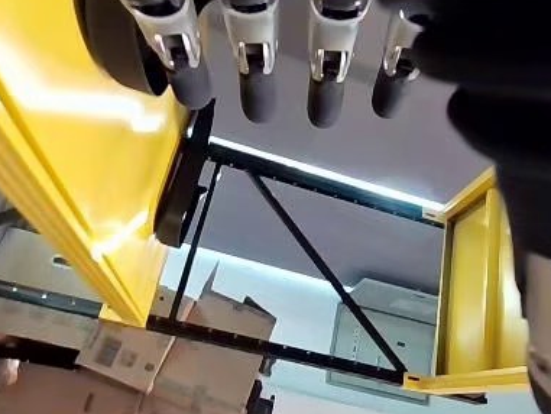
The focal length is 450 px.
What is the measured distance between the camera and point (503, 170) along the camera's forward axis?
0.065 metres

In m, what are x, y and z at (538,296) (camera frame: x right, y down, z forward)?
(0.043, 0.014, 0.071)

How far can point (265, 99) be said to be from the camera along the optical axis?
6.97 inches

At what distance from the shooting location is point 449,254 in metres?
1.022

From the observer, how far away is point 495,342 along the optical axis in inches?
29.64

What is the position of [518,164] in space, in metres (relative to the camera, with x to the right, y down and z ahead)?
(0.032, -0.006, 0.060)

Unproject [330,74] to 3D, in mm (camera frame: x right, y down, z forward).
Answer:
(20, -47, 169)

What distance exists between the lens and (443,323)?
0.940 meters

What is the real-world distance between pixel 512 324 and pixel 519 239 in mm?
769

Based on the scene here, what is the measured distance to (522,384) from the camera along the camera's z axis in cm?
64.2

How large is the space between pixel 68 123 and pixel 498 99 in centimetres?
33.9

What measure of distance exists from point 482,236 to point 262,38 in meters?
0.895

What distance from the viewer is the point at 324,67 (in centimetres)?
16.6

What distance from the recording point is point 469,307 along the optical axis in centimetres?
87.0

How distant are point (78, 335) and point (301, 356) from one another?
0.788 m

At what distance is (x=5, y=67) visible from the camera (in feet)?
0.827
